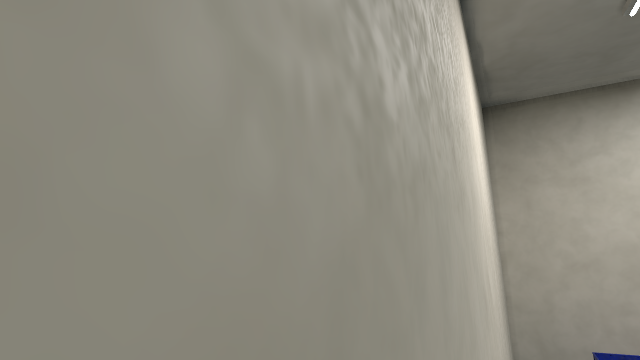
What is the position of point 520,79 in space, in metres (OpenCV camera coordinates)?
(1.841, -0.923, 3.367)

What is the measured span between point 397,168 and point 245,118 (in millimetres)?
237

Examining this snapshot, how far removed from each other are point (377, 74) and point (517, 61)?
10.522ft

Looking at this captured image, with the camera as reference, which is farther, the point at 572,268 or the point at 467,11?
the point at 572,268

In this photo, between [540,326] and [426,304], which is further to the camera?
[540,326]

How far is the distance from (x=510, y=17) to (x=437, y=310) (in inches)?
98.45

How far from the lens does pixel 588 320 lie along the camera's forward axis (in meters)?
3.467

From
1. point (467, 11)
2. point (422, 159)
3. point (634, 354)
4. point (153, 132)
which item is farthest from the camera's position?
point (634, 354)

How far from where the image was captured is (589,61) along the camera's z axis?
307.0 cm

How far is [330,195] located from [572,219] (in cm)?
422.7

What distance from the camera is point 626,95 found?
3.531m

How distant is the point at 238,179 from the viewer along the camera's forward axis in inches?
5.45

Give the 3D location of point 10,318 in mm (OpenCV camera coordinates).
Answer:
(-60, 27, 71)

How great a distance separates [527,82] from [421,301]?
372.5cm

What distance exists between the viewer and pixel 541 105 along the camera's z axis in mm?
3845

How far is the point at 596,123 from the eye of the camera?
361.3cm

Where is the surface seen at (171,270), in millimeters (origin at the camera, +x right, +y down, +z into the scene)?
(-43, 26, 106)

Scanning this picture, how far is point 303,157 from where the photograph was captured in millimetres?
187

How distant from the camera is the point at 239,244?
0.442ft

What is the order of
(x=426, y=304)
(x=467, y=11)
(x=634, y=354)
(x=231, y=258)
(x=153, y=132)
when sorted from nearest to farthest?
1. (x=153, y=132)
2. (x=231, y=258)
3. (x=426, y=304)
4. (x=467, y=11)
5. (x=634, y=354)

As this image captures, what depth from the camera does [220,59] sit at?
0.451ft

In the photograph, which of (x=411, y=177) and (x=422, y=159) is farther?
(x=422, y=159)

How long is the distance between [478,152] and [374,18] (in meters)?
1.866
